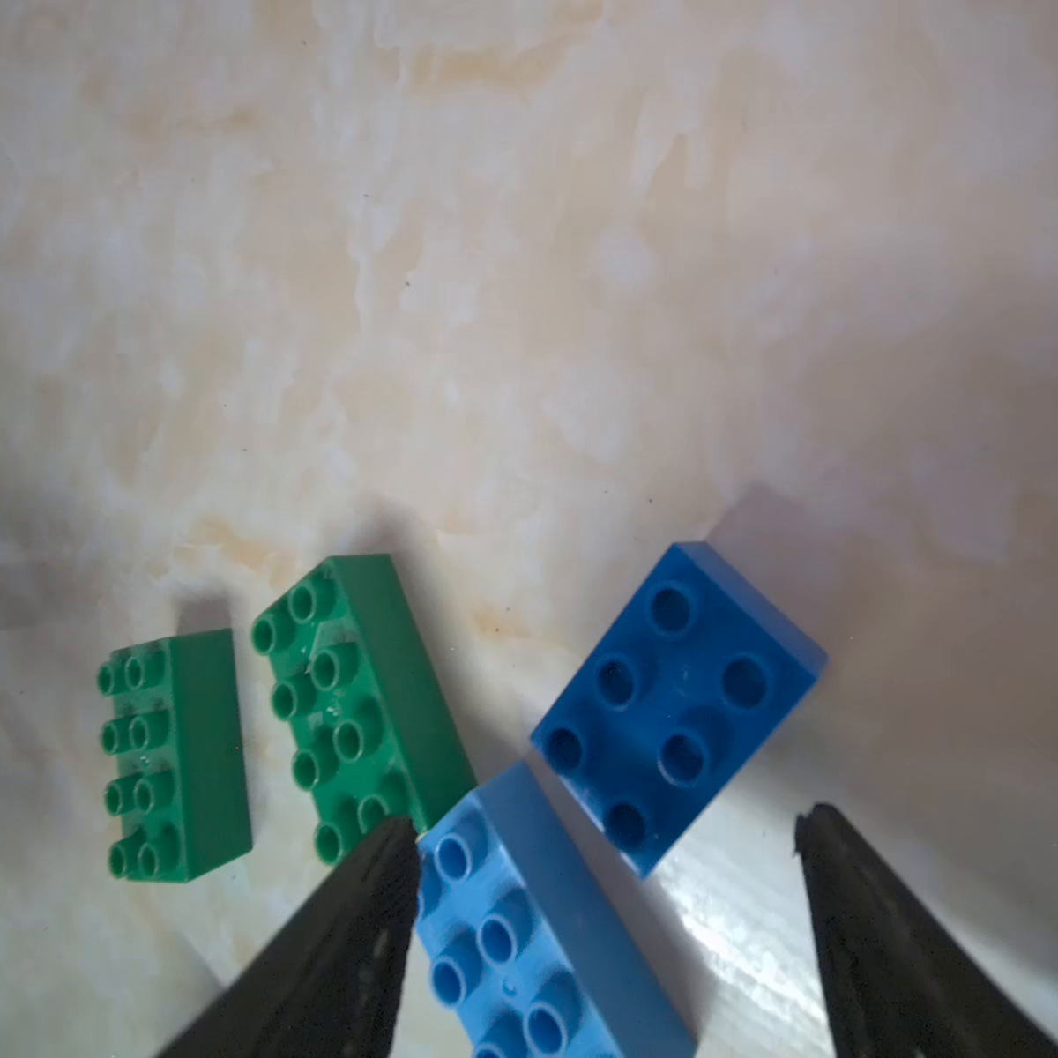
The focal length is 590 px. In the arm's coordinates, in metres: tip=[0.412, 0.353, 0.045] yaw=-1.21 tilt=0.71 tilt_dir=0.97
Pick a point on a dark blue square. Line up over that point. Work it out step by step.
Dark blue square: pixel (673, 705)
Where the gripper would land: (645, 823)
Offset right in the picture ≈ 0.005 m
Offset up in the picture ≈ 0.019 m
Picture right, in the arm's axes = (cos(yaw), sin(yaw)) = (cos(-1.21), sin(-1.21)) = (0.353, -0.936)
Picture up, in the arm's axes = (-sin(yaw), cos(yaw)) = (0.936, 0.353)
Move = offset right × picture right + offset up × picture up = 0.005 × (0.353, -0.936) + 0.019 × (0.936, 0.353) = (0.020, 0.002) m
Goal = tip + move = (0.412, 0.353) + (0.020, 0.002) = (0.432, 0.355) m
Length of the move = √(0.020² + 0.002²) = 0.02010 m
Lined up to begin with (within 0.02 m)? 0.02010 ≥ 0.02, so no
